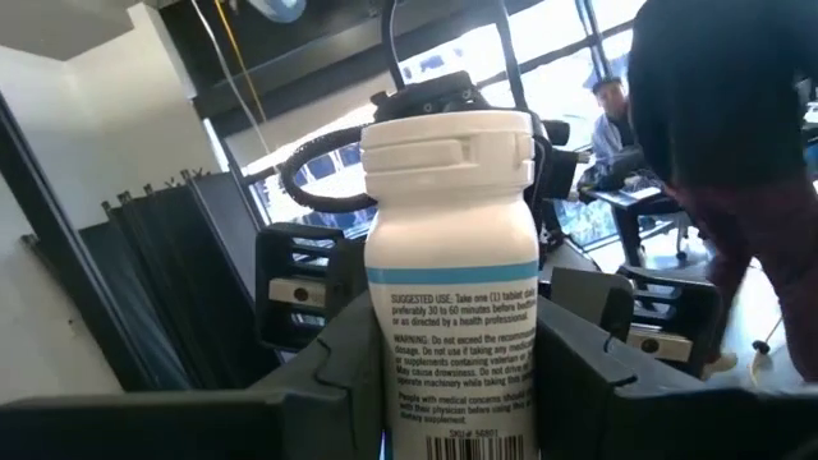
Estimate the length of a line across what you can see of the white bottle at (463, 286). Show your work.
Actual span ≈ 3.3 cm
Edges: (371, 290), (535, 284)
Span in the image = √((535 - 371)² + (290 - 284)²) = 164 px
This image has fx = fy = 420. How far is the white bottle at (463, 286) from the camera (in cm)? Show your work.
Distance = focal length × actual span / span in the image = 420 × 3.3 / 164 = 8.5 cm
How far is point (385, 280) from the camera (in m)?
0.083
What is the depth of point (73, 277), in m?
0.574
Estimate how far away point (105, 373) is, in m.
2.669
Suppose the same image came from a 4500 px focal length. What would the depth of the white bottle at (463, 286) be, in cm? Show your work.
Distance = focal length × actual span / span in the image = 4500 × 3.3 / 164 = 90.5 cm
